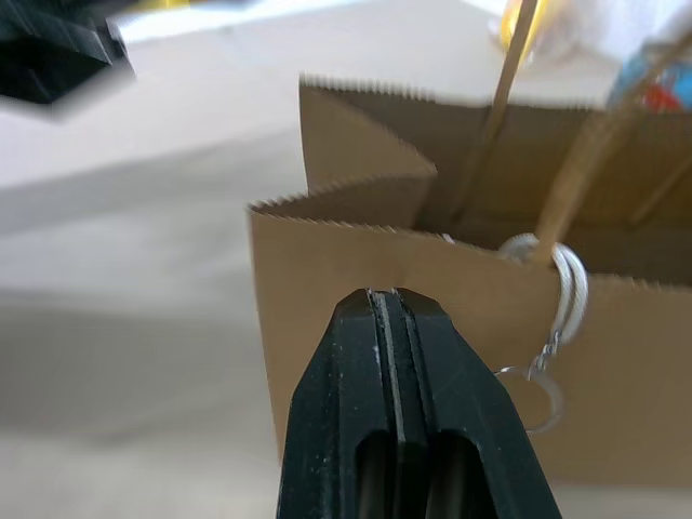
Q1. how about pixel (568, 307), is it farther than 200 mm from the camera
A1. no

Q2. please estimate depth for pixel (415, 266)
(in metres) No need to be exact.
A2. 0.10 m

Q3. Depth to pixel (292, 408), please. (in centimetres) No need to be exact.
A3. 6 cm

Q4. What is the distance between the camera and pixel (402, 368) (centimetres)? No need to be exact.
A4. 6 cm

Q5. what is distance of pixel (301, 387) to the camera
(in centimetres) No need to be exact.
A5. 6 cm

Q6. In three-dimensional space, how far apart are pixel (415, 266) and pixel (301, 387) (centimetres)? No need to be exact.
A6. 5 cm

